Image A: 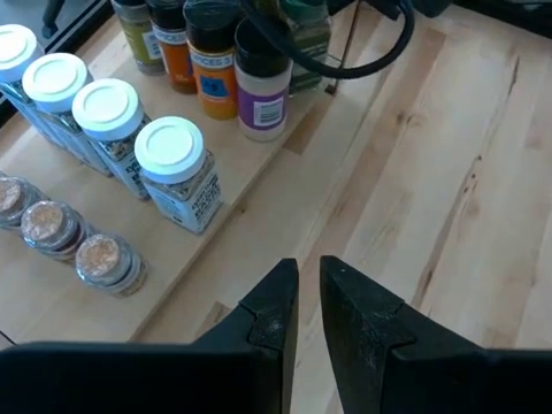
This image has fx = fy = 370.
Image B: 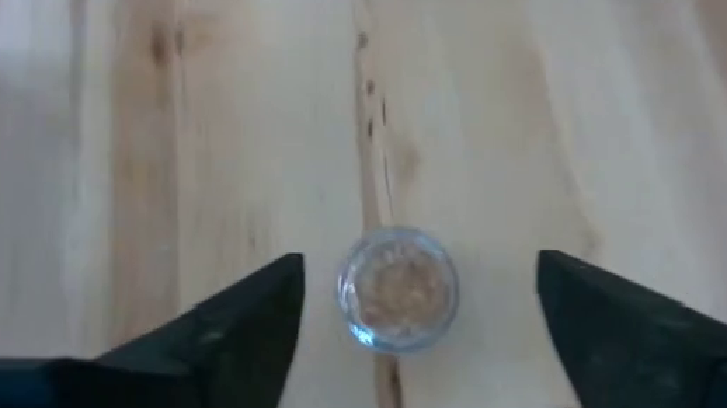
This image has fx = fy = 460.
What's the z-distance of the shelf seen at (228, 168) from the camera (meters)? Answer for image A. The photo places the shelf seen at (228, 168) at a depth of 0.359 m.
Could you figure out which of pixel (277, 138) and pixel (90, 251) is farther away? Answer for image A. Between pixel (277, 138) and pixel (90, 251), the object deeper in the scene is pixel (277, 138).
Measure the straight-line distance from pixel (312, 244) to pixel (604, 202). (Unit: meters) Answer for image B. The estimated distance from pixel (604, 202) to pixel (312, 244) is 0.138 m.
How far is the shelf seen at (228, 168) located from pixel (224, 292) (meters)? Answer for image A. As the crow flies, the shelf seen at (228, 168) to pixel (224, 292) is 0.120 m.
